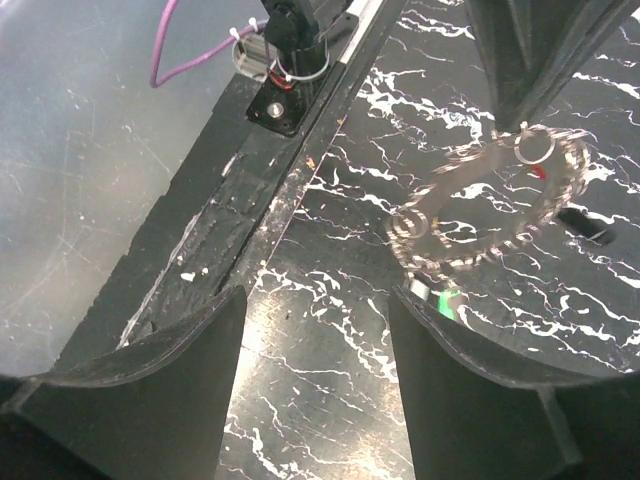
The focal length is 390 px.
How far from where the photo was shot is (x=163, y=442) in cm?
7.4

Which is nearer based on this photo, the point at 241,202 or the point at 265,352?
the point at 265,352

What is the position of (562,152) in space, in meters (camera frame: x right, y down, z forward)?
(0.131, -0.050, 0.210)

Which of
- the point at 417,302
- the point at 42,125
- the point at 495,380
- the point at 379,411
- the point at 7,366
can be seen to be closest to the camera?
the point at 495,380

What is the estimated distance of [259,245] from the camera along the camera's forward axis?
0.449 m

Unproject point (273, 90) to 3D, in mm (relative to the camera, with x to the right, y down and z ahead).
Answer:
(-60, -194, 495)

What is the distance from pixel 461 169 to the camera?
0.238m

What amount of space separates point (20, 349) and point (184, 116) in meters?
0.326

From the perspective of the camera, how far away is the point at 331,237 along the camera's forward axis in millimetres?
442

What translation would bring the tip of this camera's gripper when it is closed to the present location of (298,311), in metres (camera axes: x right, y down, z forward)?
(-0.022, 0.052, 0.271)

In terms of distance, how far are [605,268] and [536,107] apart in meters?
0.304

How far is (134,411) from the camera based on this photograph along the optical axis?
0.203ft

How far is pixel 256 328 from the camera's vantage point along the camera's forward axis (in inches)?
16.43

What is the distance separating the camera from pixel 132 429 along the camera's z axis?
6.1 centimetres

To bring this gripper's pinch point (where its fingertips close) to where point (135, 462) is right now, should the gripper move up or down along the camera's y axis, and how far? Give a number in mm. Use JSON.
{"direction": "down", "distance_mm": 17}

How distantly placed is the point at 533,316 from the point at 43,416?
1.459 ft

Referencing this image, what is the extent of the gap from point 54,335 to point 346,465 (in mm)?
340

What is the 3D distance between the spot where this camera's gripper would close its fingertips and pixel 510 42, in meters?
0.159

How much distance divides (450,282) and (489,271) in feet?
0.146

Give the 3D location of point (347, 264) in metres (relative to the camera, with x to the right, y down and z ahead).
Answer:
(0.030, 0.022, 0.432)

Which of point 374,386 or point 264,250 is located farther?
point 264,250

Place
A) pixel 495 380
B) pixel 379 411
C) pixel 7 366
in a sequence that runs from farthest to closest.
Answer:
pixel 7 366 → pixel 379 411 → pixel 495 380

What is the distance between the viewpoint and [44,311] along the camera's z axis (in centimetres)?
43.4

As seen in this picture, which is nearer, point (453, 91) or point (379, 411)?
point (379, 411)

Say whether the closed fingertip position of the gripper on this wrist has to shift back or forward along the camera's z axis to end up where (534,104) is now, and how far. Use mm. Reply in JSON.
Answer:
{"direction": "forward", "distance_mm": 51}

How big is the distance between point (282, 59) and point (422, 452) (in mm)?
460

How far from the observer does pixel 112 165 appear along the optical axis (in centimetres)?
48.2
